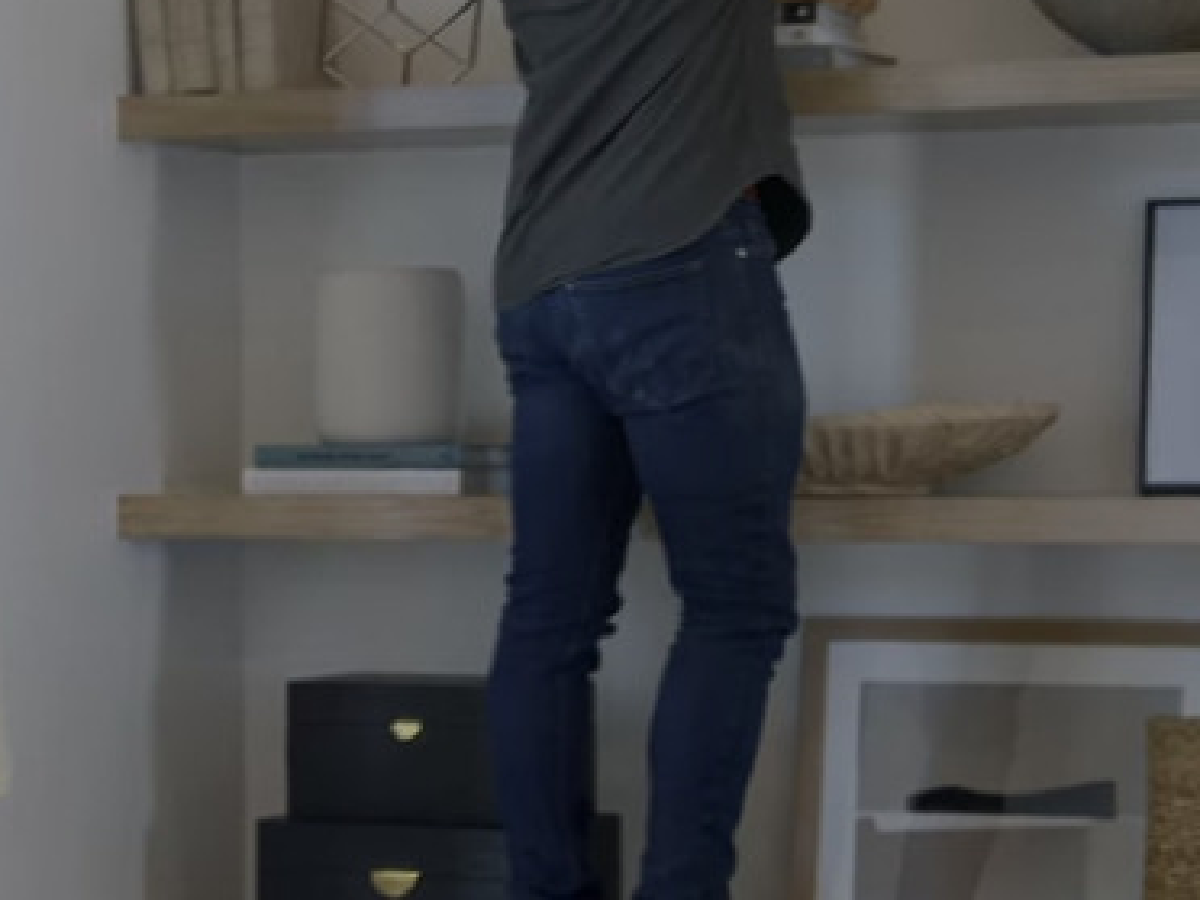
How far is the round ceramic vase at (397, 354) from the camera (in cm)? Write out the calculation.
Opposite edges: (388, 267), (388, 443)
True size ~ 21.3 cm
Size in pixels = 443 - 267 = 176 px
Focal length ~ 3470 px
Depth = focal length * true size / size in pixels = 3470 * 21.3 / 176 = 419.9 cm
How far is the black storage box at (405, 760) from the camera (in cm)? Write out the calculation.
Opposite edges: (285, 750), (491, 750)
True size ~ 24.2 cm
Size in pixels = 491 - 285 = 206 px
Depth = focal length * true size / size in pixels = 3470 * 24.2 / 206 = 407.6 cm
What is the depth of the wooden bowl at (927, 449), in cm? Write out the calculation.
Opposite edges: (806, 428), (1057, 419)
True size ~ 28.1 cm
Size in pixels = sqrt((1057 - 806)**2 + (428 - 419)**2) = 251 px
Depth = focal length * true size / size in pixels = 3470 * 28.1 / 251 = 388.5 cm
